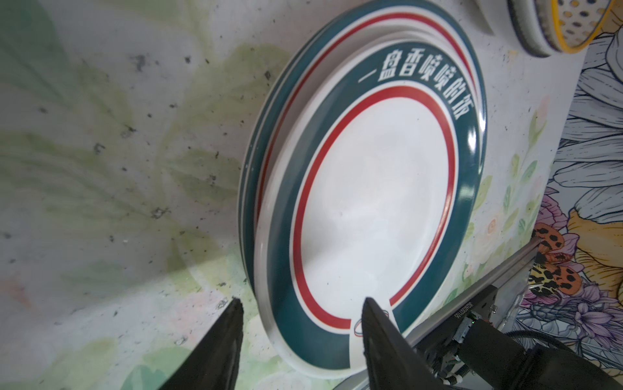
The estimated depth of pixel [431, 333] from the camera is 11.0 inches.
The estimated depth of pixel [474, 253] from the camera is 11.8 inches.
The estimated depth of pixel [429, 139] from the camera is 5.7 inches.
The estimated depth of pixel [188, 372] from the camera is 2.4 inches.
The estimated depth of pixel [179, 284] from the camera is 4.4 inches.
The estimated depth of pixel [520, 365] from the camera is 10.1 inches.
Pixel [392, 240] has a depth from the camera of 6.3 inches.
Straight-line distance, pixel [429, 139] to pixel [392, 240]: 2.8 inches.
